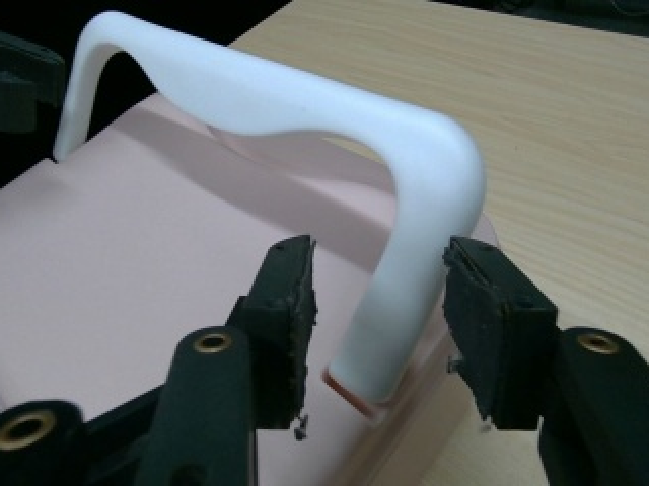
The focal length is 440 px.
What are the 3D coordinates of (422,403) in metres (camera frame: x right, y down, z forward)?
(0.032, 0.052, 0.141)

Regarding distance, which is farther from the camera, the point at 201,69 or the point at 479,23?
the point at 479,23

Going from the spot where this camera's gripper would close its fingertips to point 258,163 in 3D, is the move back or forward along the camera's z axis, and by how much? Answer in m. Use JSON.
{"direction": "forward", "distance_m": 0.078}

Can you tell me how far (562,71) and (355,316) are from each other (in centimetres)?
41.3

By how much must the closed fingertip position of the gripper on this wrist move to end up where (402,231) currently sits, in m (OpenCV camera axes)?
(0.006, -0.009, -0.003)

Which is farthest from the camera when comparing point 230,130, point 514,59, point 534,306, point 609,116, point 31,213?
point 514,59

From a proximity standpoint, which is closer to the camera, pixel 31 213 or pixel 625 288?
pixel 31 213

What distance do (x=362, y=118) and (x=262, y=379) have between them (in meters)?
0.074

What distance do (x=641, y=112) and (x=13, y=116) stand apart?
0.442 m

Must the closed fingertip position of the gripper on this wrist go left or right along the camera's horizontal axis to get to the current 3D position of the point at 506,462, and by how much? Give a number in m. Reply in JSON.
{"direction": "right", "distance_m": 0.084}

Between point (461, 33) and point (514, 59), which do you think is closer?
point (514, 59)

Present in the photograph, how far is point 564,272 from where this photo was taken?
29.0 centimetres

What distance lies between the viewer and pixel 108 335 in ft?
0.515

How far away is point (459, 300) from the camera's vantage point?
0.085 m

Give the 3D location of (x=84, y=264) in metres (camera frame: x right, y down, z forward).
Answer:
(-0.094, 0.008, 0.177)

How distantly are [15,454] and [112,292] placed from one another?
4.79 inches

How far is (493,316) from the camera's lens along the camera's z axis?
0.232ft

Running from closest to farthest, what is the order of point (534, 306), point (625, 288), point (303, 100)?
point (534, 306) → point (303, 100) → point (625, 288)

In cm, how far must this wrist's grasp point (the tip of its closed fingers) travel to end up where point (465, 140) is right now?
3.9

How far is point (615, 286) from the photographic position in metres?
0.277

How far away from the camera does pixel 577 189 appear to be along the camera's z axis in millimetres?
329

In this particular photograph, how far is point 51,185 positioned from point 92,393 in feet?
0.364

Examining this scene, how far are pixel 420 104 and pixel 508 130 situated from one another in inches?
3.53

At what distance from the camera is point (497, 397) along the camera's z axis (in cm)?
7.3

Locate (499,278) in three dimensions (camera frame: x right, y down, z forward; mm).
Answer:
(31, 6, 76)

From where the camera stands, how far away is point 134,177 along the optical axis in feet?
0.652

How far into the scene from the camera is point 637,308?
0.265 metres
